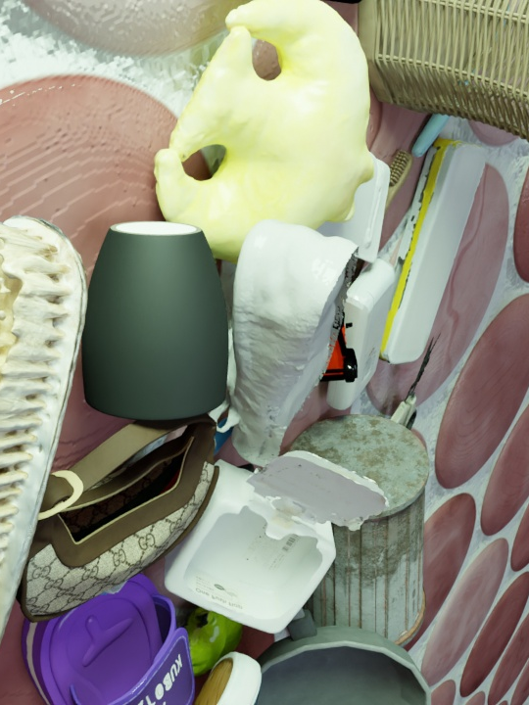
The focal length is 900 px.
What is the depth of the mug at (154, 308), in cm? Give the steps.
Edges: (154, 220), (154, 421)
Physical span parallel to the image plane: about 11.8 cm
Span in the image = 421 - 220 = 201 px
Depth = focal length * physical span / span in the image = 900 * 11.8 / 201 = 52.8 cm
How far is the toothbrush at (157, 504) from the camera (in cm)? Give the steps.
Edges: (119, 431), (117, 589)
Physical span parallel to the image plane: about 11.3 cm
Span in the image = sqrt((119 - 117)^2 + (589 - 431)^2) = 158 px
Depth = focal length * physical span / span in the image = 900 * 11.3 / 158 = 64.4 cm
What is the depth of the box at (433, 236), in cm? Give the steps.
Edges: (464, 142), (394, 363)
Physical span parallel to the image plane: about 21.1 cm
Span in the image = sqrt((464 - 394)^2 + (363 - 142)^2) = 232 px
Depth = focal length * physical span / span in the image = 900 * 21.1 / 232 = 81.9 cm
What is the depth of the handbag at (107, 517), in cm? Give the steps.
Edges: (18, 590), (215, 462)
Physical span parallel to the image plane: about 14.1 cm
Span in the image = sqrt((215 - 18)^2 + (590 - 462)^2) = 235 px
Depth = focal length * physical span / span in the image = 900 * 14.1 / 235 = 54.0 cm
